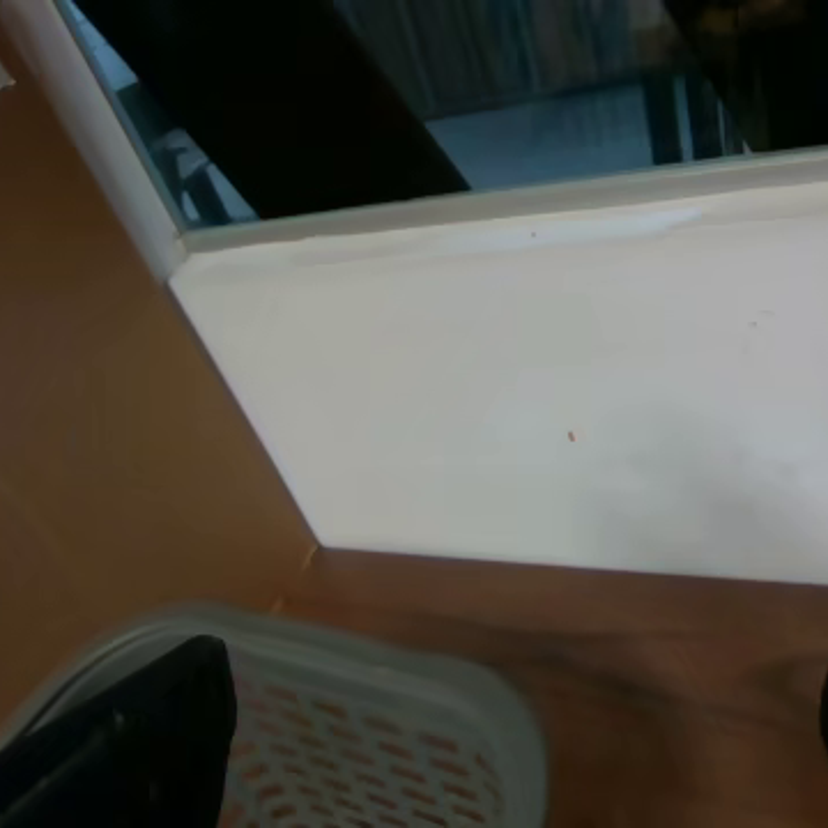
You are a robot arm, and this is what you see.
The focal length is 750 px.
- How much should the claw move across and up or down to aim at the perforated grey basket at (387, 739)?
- left 0.072 meters and down 0.258 meters
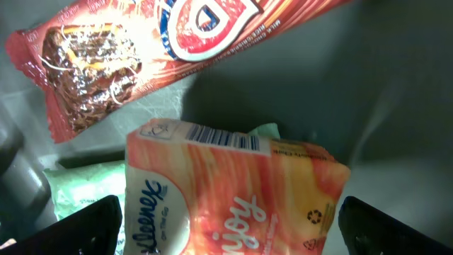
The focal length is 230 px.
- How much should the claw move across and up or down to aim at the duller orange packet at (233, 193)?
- right 0.003 meters and up 0.020 meters
